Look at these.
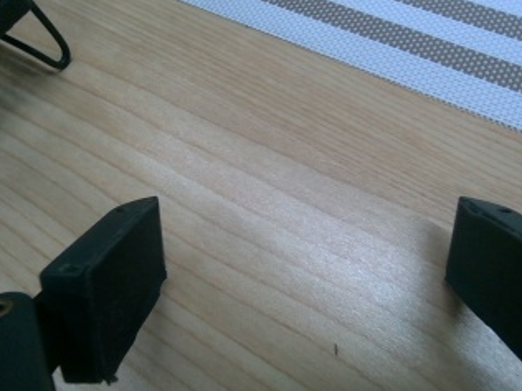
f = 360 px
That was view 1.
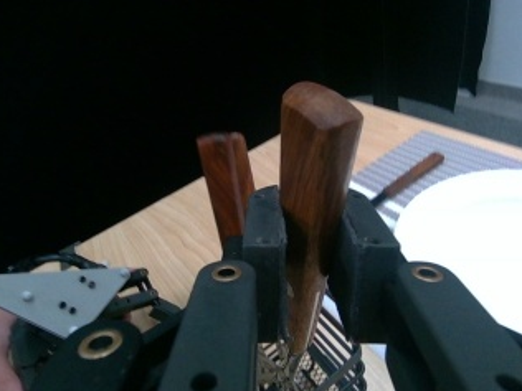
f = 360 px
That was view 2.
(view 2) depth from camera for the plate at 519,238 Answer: 0.321m.
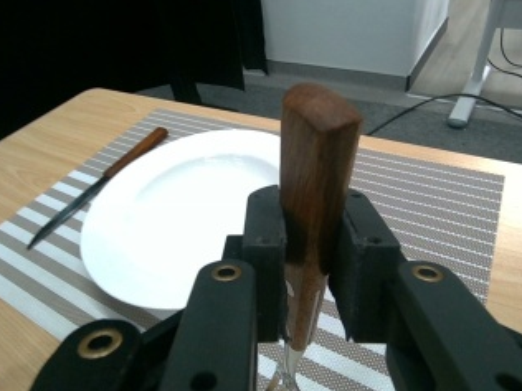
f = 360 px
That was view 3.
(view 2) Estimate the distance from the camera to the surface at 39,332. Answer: 0.252m.
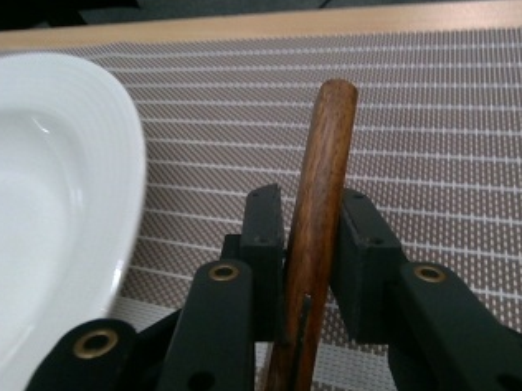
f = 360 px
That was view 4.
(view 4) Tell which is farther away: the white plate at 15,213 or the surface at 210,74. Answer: The surface at 210,74.
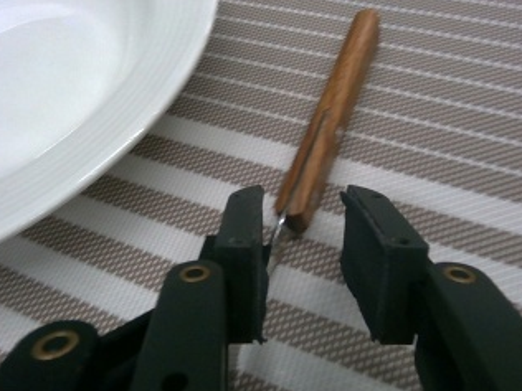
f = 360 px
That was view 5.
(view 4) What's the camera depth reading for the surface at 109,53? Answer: 0.236m.
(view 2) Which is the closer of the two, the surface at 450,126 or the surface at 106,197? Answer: The surface at 106,197.
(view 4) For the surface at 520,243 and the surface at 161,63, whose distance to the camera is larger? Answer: The surface at 161,63.
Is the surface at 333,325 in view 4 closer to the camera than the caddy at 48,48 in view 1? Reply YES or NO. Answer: YES.
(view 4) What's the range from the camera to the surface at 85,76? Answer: 0.164m.
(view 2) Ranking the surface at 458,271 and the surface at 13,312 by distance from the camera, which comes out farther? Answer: The surface at 458,271.
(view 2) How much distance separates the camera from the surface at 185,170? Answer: 1.029m.
